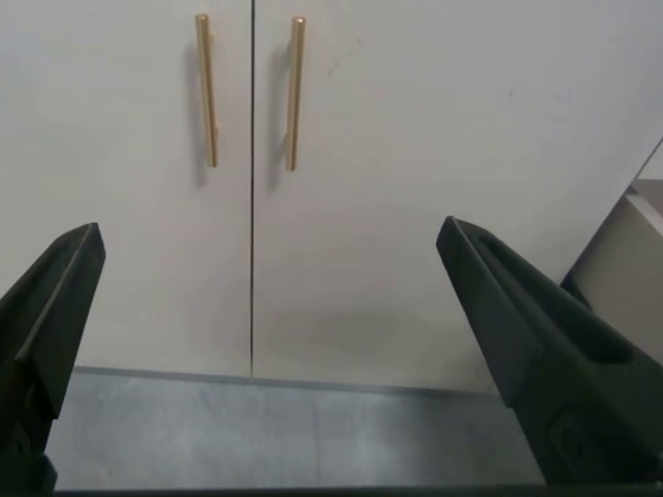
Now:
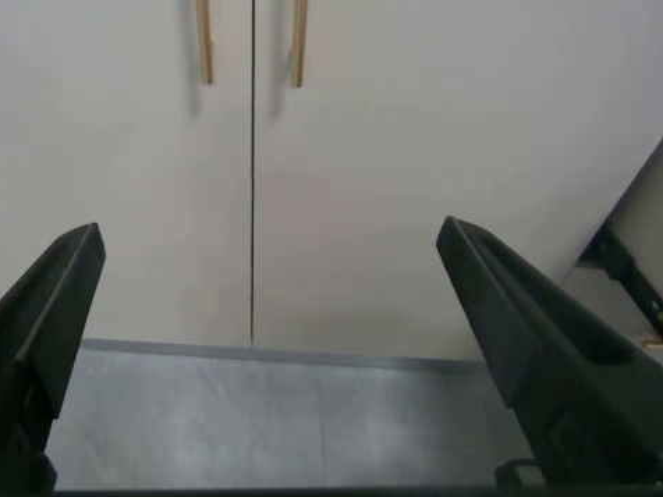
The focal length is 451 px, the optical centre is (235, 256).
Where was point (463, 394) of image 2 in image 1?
[450, 419]
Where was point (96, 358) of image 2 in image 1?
[106, 383]
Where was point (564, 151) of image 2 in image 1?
[535, 217]
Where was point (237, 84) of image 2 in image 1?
[240, 160]
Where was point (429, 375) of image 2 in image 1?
[419, 400]
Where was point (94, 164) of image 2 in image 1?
[110, 222]
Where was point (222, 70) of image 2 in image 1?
[227, 149]
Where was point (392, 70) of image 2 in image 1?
[378, 151]
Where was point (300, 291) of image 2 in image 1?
[297, 330]
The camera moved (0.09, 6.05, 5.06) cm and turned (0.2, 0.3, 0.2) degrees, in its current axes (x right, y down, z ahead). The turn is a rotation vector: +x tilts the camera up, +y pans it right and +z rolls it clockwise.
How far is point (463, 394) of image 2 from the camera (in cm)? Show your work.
In image 1: (450, 419)
Lens distortion: small
With the camera's turn undone = (450, 419) rotated by (-0.2, -0.3, -0.2) degrees = (448, 420)
Parallax in y = 420 − 394 = 26 px
Pixels from centre = 420 − 256 = 164 px
Depth = (focal length × move down − pixels from centre × move ahead) ÷ parallax = (451 × 6.05 − 164 × 5.06) ÷ 26 = (2728.55 − 829.84) ÷ 26 = 1898.71 ÷ 26 = 73.0 cm
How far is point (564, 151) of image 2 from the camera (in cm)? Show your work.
In image 1: (535, 217)
Lens distortion: too large to triangulate
Estimated depth ≈ 42.6 cm
